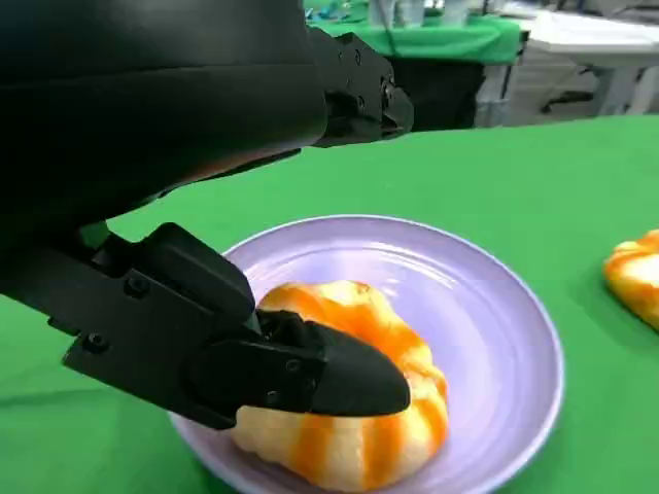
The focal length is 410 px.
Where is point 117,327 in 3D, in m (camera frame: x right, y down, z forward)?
(-0.042, 0.016, 0.079)

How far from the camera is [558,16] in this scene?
46.58 inches

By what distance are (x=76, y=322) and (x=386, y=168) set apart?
0.38m

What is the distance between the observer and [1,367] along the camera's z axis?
0.698ft

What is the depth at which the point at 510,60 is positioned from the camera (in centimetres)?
77.1

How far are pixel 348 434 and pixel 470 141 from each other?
0.44 m

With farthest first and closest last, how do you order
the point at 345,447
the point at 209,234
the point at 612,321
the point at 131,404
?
the point at 209,234 → the point at 612,321 → the point at 131,404 → the point at 345,447

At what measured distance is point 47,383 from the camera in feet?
0.67

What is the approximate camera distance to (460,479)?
0.491ft

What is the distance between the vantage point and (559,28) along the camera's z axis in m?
0.99

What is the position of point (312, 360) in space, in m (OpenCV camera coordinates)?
(-0.005, 0.027, 0.097)

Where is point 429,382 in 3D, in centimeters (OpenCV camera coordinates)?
(4.0, 5.7, 17.3)

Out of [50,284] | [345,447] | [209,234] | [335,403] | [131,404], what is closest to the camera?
[50,284]

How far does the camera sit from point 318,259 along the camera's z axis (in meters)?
0.28

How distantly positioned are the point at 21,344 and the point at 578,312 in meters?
0.33

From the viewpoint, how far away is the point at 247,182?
402 mm

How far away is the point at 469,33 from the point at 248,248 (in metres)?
0.69

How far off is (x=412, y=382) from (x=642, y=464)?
0.334 ft

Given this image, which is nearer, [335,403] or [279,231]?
[335,403]

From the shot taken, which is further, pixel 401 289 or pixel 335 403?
pixel 401 289

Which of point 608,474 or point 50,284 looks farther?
point 608,474

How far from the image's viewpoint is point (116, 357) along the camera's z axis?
0.263 ft

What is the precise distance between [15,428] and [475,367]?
22.1cm
